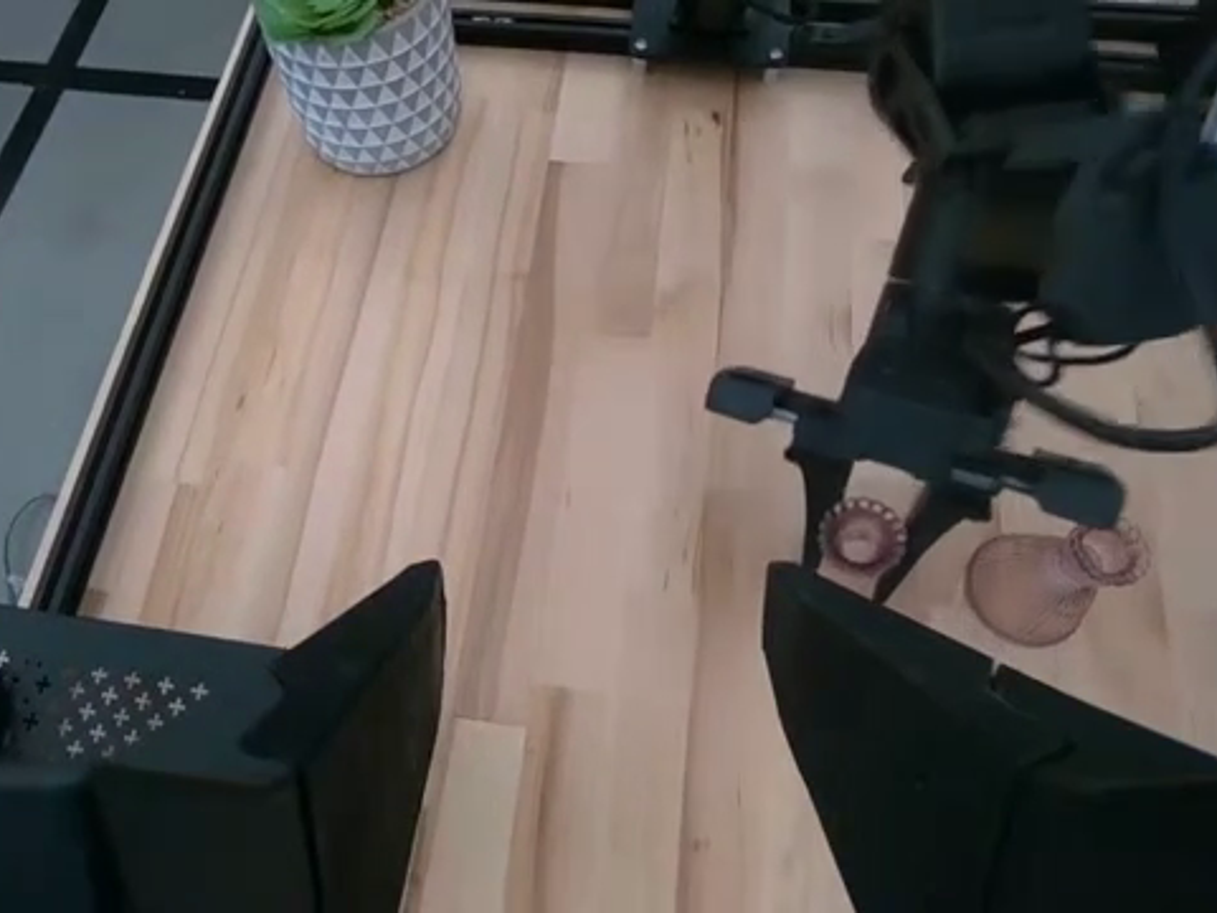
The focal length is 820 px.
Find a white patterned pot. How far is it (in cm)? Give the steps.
Position in the image: (373, 87)
Endpoints: (303, 117), (456, 72)
Size in the image = √((456 − 303)² + (117 − 72)²) = 159 px
Physical size ≈ 11.6 cm
Distance = focal length × physical size / size in the image = 820 × 11.6 / 159 = 59.8 cm
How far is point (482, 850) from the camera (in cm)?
45.6
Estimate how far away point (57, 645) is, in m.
0.372
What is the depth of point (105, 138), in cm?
180.2
